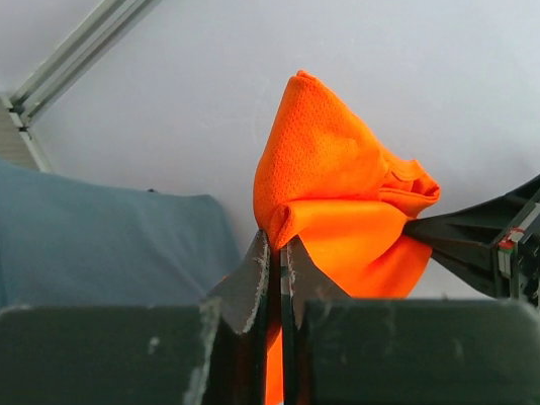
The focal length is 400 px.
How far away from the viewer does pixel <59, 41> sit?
About 494 millimeters from the camera.

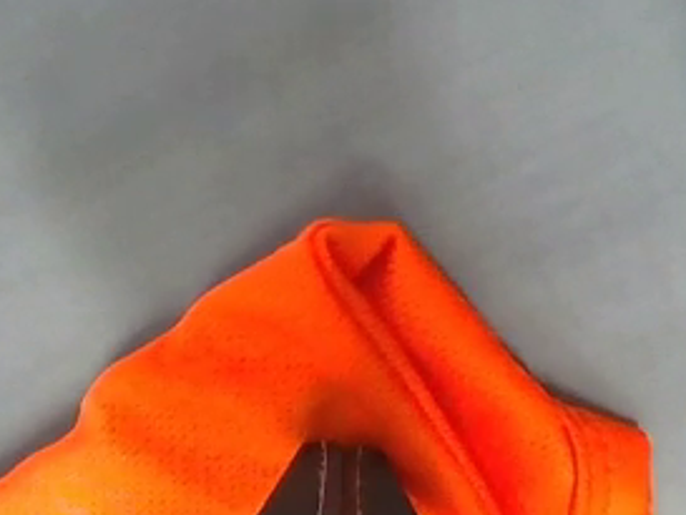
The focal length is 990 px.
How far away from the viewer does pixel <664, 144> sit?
About 130 millimeters from the camera.

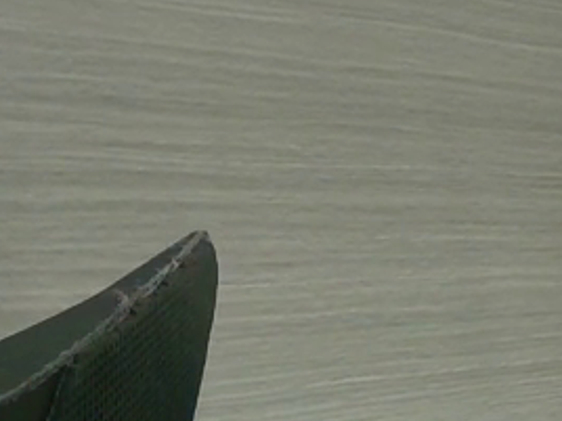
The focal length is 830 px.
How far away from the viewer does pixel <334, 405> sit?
About 423 millimeters from the camera.

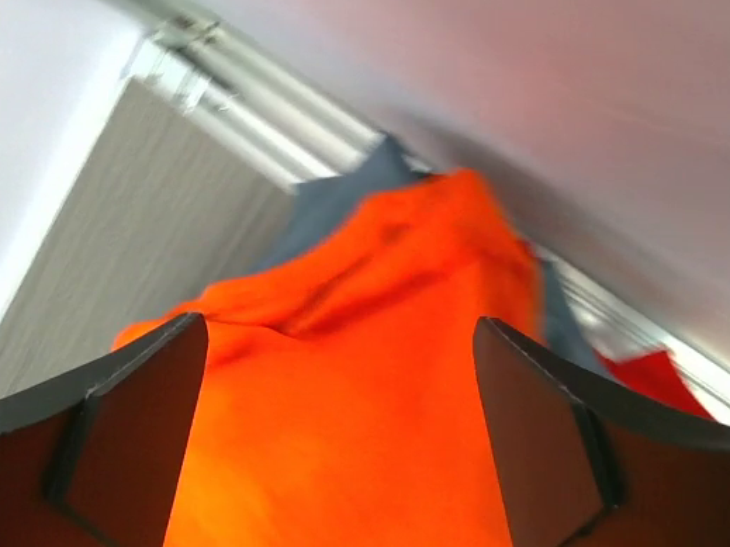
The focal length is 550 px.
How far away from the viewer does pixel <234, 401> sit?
About 222 millimeters from the camera.

